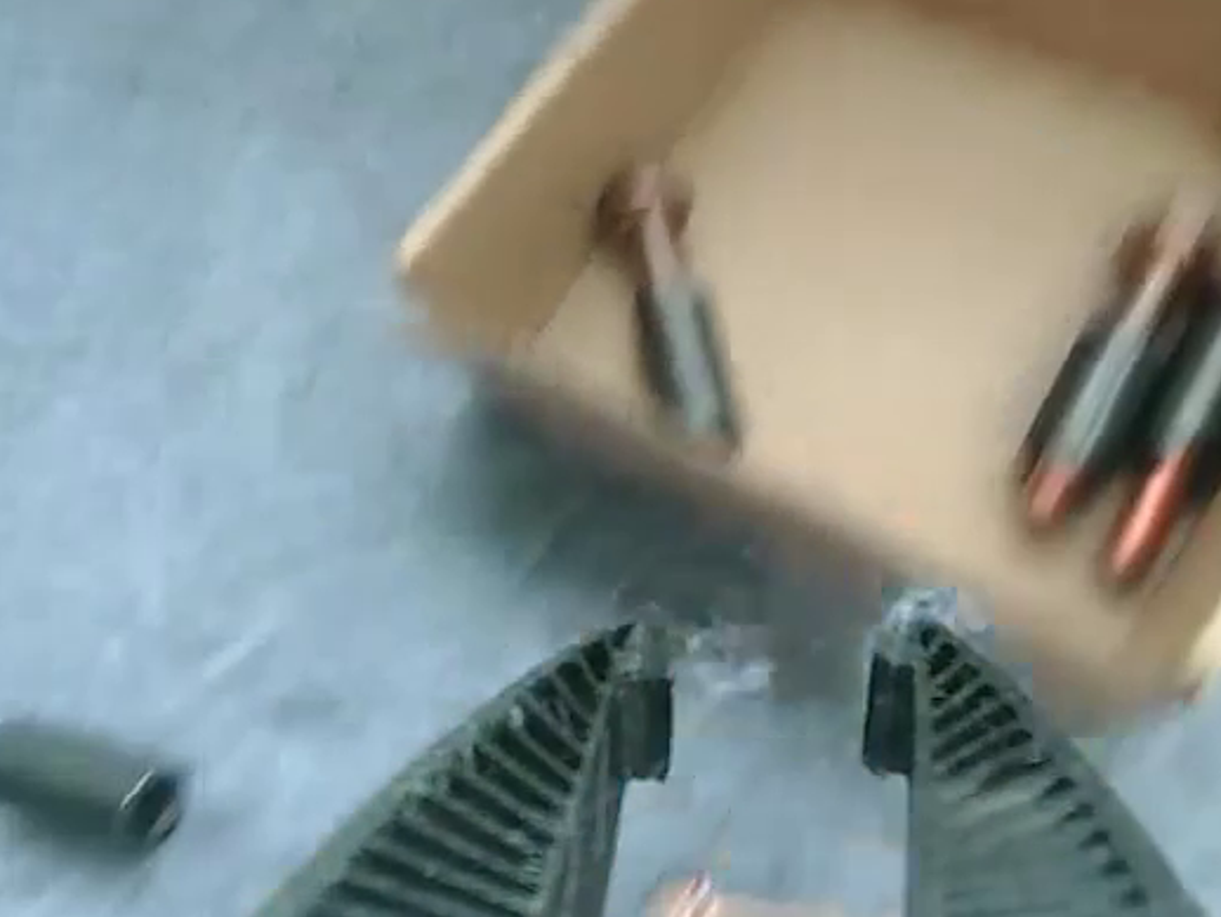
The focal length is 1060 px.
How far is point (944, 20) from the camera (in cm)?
26.1
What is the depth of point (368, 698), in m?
0.209
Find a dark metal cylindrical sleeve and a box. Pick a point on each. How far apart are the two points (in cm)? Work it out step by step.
Dark metal cylindrical sleeve: pixel (74, 779), depth ≈ 19.3 cm
Box: pixel (922, 83), depth ≈ 25.4 cm
Offset in the image plane ≈ 21.9 cm
Depth offset = 25.4 − 19.3 = 6.1 cm
Distance = √(offset in the image plane² + depth offset²) = √(21.9² + 6.1²) = 22.7 cm
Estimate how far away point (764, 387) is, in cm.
22.5
